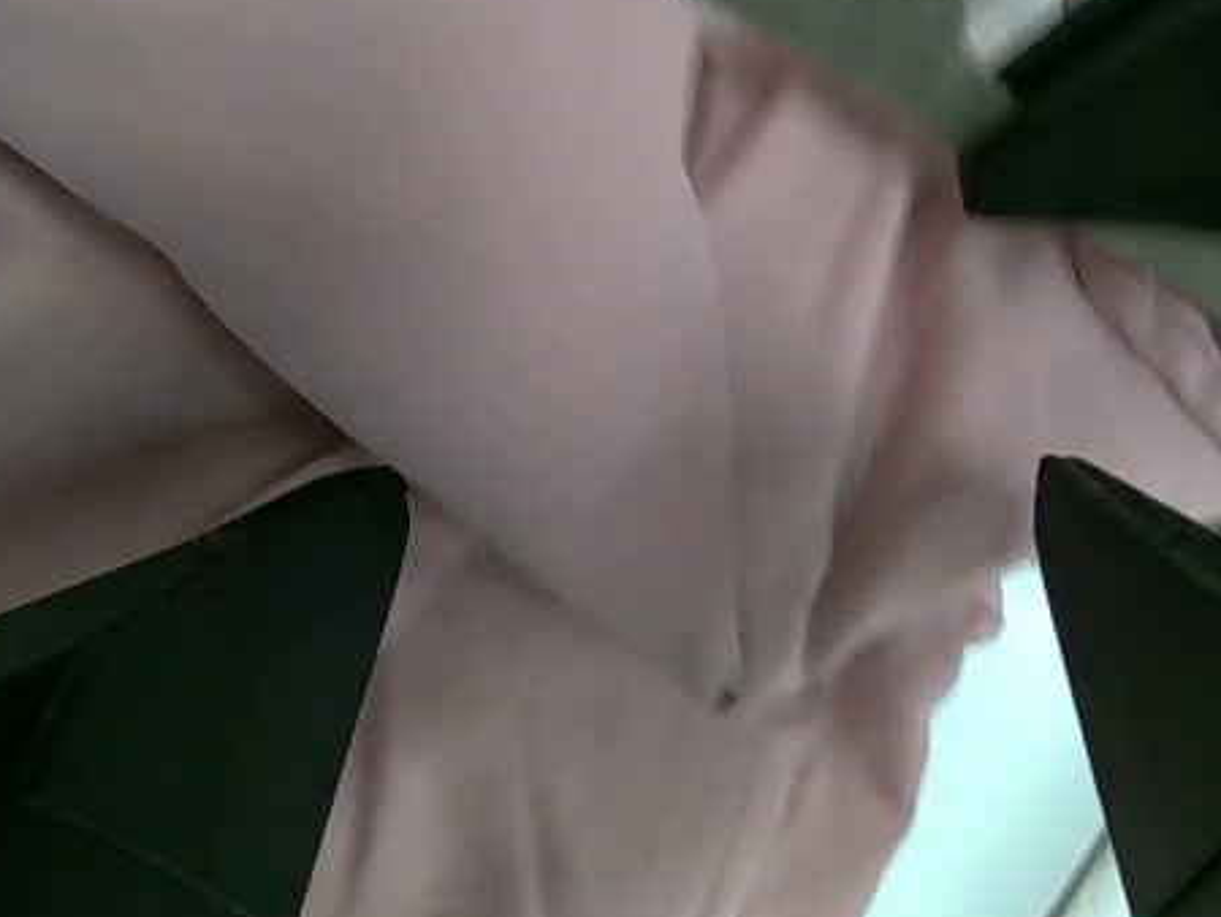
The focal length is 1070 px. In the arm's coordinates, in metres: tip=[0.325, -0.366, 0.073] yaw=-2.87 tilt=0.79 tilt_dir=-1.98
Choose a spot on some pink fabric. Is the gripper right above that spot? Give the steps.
Pink fabric: pixel (332, 161)
Spot straight below the gripper: (701, 473)
Error right in the image ≈ -0.043 m
Error up in the image ≈ 0.046 m
Image right, in the arm's axes = (cos(yaw), sin(yaw)) = (cos(-2.87), sin(-2.87)) = (-0.963, -0.268)
Image up, in the arm's axes = (-sin(yaw), cos(yaw)) = (0.268, -0.963)
Move = error right * image right + error up * image up = -0.043 * (-0.963, -0.268) + 0.046 * (0.268, -0.963) = (0.054, -0.033) m
New position = tip + move = (0.325, -0.366) + (0.054, -0.033) = (0.379, -0.399) m
Distance to move = sqrt(0.054^2 + (-0.033)^2) = 0.063 m
Lined up (within 0.02 m)? 0.063 >= 0.02, so no
